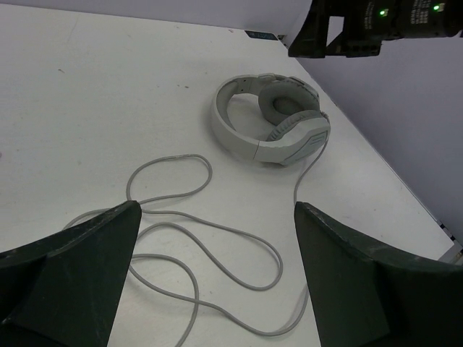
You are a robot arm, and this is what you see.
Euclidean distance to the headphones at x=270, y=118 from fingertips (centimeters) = 44
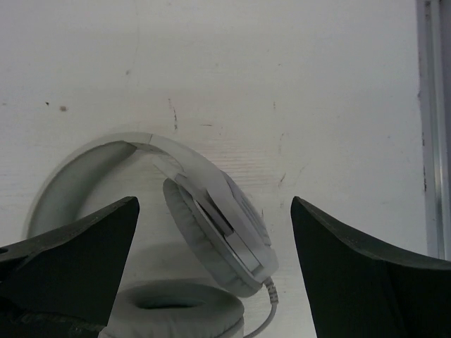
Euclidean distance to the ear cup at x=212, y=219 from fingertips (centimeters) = 5
